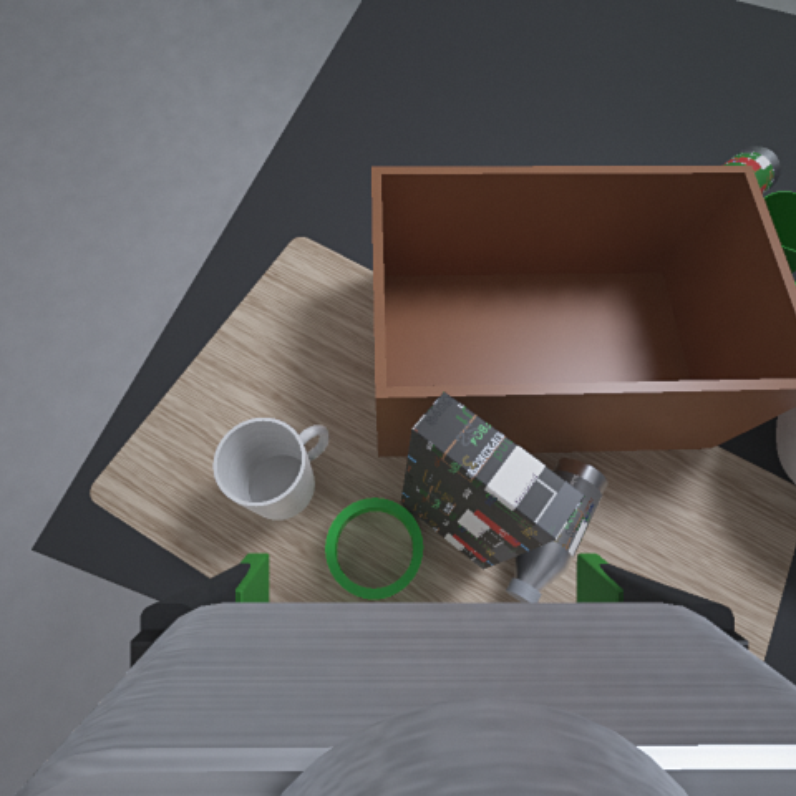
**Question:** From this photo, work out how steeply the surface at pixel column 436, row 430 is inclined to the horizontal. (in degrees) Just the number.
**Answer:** 0

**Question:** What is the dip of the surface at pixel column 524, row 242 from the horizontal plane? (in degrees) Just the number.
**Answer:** 90

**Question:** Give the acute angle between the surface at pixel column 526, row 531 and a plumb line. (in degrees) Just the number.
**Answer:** 0

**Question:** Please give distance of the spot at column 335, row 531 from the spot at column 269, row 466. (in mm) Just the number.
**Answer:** 105

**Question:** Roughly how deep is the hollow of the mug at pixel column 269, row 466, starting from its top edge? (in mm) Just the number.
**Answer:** 98

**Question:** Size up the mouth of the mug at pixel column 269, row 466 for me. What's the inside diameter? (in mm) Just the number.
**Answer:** 73

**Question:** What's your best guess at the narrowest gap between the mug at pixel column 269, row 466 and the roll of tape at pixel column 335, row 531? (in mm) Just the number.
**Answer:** 34

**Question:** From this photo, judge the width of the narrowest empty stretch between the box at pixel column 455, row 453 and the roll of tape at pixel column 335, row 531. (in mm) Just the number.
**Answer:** 5

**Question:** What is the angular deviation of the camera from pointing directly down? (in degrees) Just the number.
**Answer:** 22

